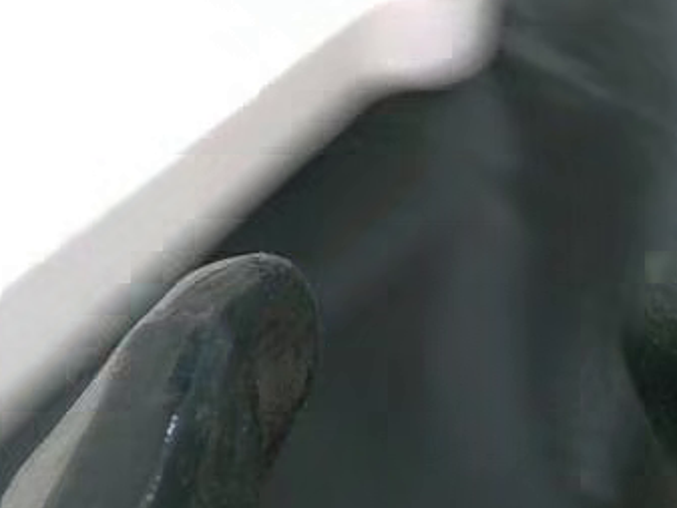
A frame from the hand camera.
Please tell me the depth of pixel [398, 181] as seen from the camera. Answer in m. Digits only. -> 0.212
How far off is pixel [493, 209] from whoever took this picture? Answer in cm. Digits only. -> 20.6
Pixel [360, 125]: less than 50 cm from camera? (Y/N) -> Y.
